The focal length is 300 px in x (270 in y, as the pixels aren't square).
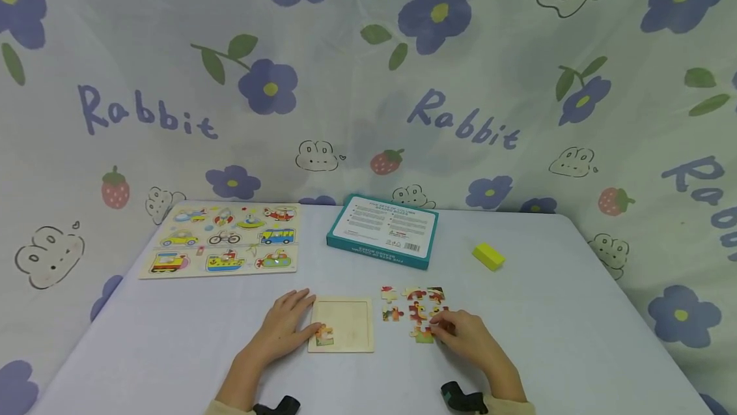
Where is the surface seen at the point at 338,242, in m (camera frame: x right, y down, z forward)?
(-0.065, 0.082, 0.639)

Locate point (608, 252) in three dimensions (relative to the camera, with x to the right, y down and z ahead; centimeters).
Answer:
(55.6, 11.5, 70.5)

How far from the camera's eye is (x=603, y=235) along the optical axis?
0.707 m

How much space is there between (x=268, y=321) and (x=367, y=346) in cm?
17.0

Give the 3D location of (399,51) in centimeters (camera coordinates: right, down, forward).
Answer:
(5.1, -28.6, 50.9)

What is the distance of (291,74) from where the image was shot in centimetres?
53.8

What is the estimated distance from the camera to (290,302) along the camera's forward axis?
51.8 cm

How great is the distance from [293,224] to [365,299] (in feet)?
0.856

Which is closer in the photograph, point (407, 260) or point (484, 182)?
point (407, 260)

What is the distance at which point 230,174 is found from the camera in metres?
0.685

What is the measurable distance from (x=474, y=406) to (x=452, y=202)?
0.489m

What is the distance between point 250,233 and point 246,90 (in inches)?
12.66

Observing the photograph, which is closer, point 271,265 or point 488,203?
point 271,265

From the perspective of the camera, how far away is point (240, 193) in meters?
0.730

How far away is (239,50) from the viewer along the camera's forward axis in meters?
0.499

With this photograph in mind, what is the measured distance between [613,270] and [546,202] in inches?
9.59

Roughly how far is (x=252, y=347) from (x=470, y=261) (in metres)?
0.455

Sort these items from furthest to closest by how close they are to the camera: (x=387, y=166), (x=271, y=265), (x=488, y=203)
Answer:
(x=488, y=203) → (x=387, y=166) → (x=271, y=265)

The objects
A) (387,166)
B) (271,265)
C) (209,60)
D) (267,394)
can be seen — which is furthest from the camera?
(387,166)

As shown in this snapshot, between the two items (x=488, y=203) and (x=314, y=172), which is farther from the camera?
(x=488, y=203)

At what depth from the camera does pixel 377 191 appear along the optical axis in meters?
0.741

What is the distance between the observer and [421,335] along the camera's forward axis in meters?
0.515

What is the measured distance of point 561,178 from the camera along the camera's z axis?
0.783 meters
